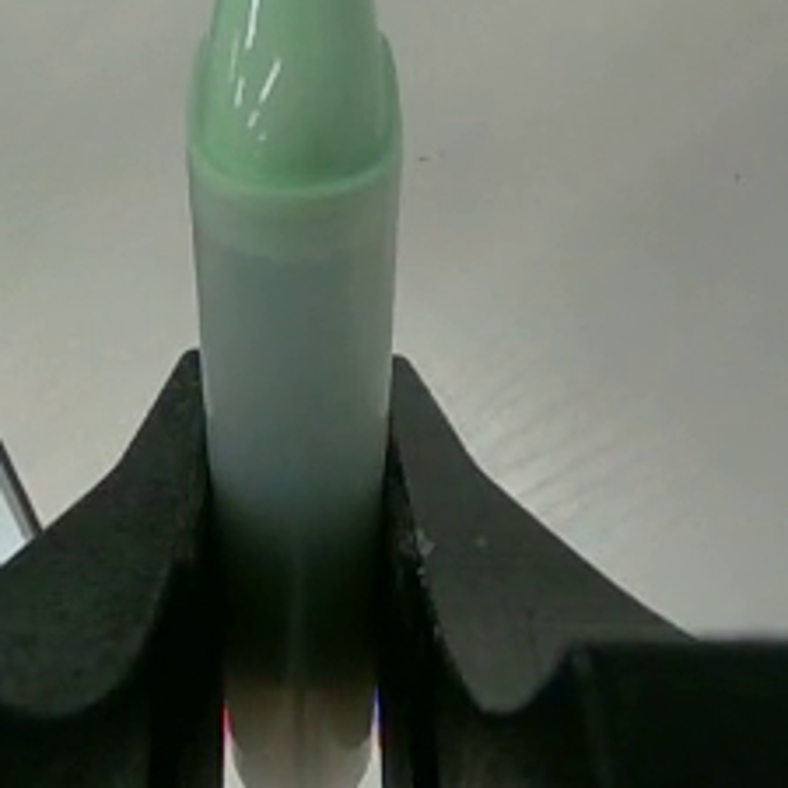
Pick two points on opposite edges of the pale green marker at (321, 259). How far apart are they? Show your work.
Real size ~ 1.3 cm
Endpoints: (197, 259), (394, 259)
Size in pixels = 394 - 197 = 197 px
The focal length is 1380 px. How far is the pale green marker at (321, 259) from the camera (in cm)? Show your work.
Depth = focal length * real size / size in pixels = 1380 * 1.3 / 197 = 9.1 cm
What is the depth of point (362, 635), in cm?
11.8
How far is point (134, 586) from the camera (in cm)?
8.7
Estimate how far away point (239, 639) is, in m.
0.116
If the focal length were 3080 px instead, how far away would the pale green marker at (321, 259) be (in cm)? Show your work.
Depth = focal length * real size / size in pixels = 3080 * 1.3 / 197 = 20.3 cm
